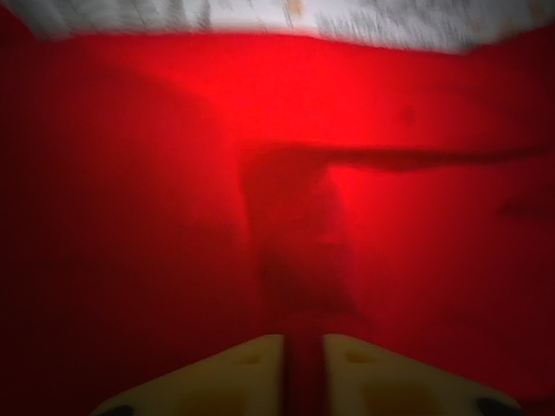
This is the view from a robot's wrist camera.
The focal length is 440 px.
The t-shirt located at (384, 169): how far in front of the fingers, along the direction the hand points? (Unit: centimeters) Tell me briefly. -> About 17.1 cm, forward only.
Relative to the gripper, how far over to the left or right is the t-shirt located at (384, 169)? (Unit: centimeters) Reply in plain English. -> 5.0 cm right to line up with the t-shirt located at (384, 169).
